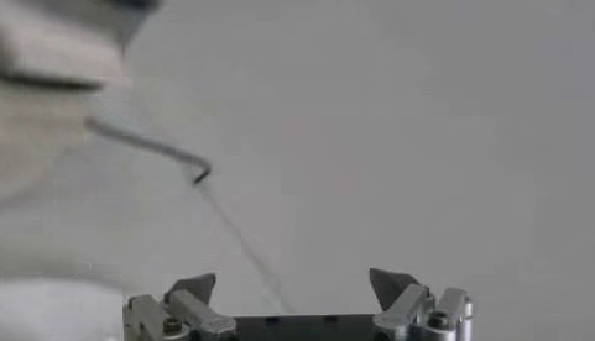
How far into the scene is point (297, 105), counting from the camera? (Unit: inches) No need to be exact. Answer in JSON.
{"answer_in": 21}
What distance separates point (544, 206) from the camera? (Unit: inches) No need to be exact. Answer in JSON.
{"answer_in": 18}
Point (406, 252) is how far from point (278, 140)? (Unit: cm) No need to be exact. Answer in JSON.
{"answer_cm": 22}
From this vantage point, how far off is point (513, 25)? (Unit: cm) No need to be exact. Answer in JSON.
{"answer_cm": 44}
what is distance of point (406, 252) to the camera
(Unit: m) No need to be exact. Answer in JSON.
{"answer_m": 0.50}
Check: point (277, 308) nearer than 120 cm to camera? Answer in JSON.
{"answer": true}
